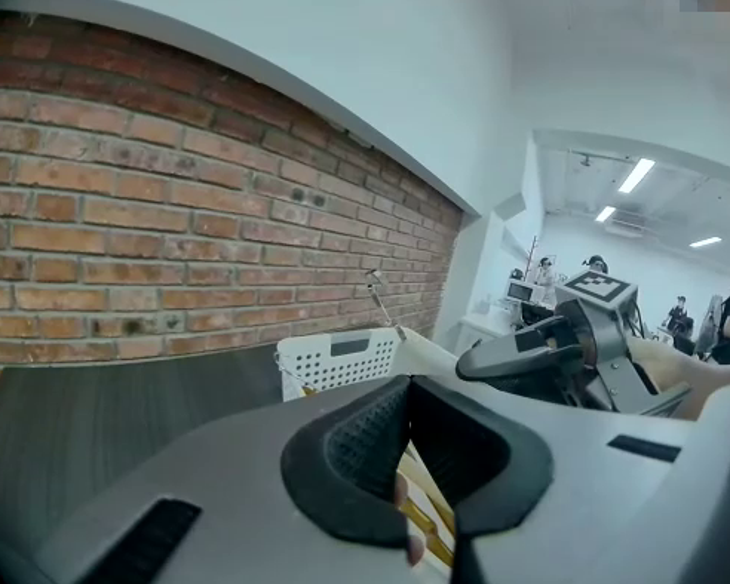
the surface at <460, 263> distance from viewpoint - 1422 mm
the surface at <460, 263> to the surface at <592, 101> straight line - 1523 mm
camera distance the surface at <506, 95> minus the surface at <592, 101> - 380 mm
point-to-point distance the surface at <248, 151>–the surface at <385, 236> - 584 mm
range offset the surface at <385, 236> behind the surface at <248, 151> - 436 mm
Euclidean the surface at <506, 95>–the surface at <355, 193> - 1543 mm
